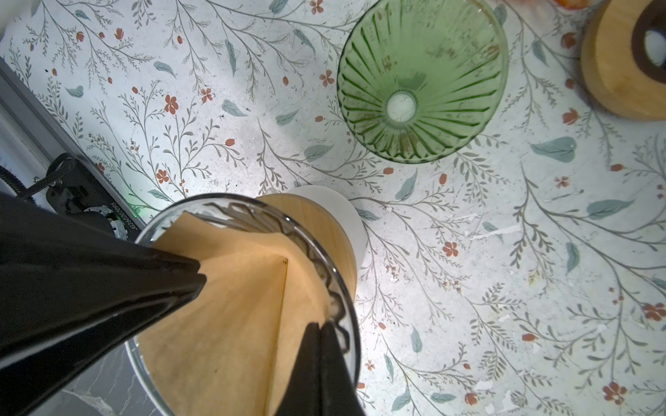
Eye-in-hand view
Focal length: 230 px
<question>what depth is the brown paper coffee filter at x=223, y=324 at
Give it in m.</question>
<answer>Approximately 0.125m.</answer>
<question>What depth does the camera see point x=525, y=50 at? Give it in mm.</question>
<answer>Approximately 192mm.</answer>
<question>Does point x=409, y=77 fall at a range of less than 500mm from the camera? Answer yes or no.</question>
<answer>Yes.</answer>
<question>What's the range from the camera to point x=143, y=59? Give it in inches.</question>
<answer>Approximately 10.4in.</answer>
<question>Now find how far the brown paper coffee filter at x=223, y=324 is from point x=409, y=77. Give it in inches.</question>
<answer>Approximately 8.5in.</answer>
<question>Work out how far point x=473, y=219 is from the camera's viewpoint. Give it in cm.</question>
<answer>Approximately 21.4cm.</answer>
